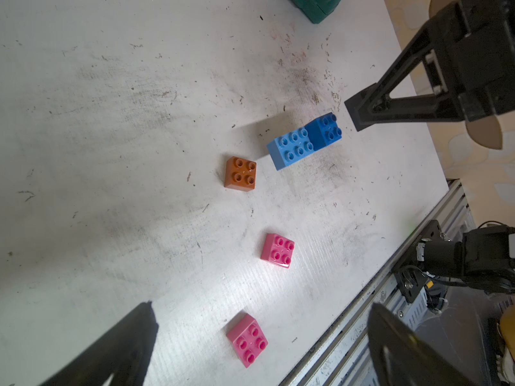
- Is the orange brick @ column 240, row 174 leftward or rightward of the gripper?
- left
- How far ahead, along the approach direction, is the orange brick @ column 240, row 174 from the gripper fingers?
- about 6.4 inches
